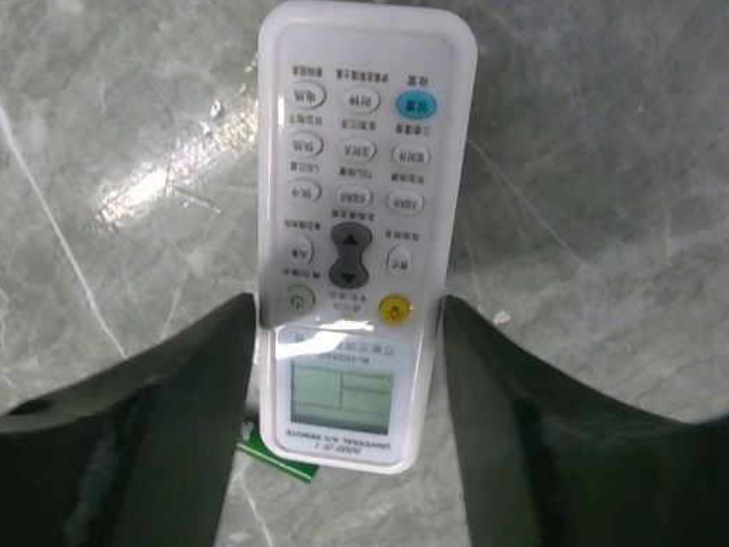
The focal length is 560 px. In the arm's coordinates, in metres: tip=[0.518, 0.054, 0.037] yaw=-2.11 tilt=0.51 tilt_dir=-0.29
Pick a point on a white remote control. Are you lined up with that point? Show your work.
White remote control: pixel (363, 82)
Going straight down, the gripper lands at: (346, 307)
Gap right in the picture ≈ 0.005 m
Gap up in the picture ≈ 0.059 m
Picture right, in the arm's axes = (cos(yaw), sin(yaw)) = (cos(-2.11), sin(-2.11)) = (-0.513, -0.858)
Picture up, in the arm's axes = (-sin(yaw), cos(yaw)) = (0.858, -0.513)
Move = gap right · picture right + gap up · picture up = 0.005 · (-0.513, -0.858) + 0.059 · (0.858, -0.513) = (0.048, -0.035) m
New position = tip + move = (0.518, 0.054) + (0.048, -0.035) = (0.566, 0.019) m
Distance to move = √(0.048² + (-0.035)²) = 0.059 m
Lined up (within 0.02 m)? 0.059 ≥ 0.02, so no
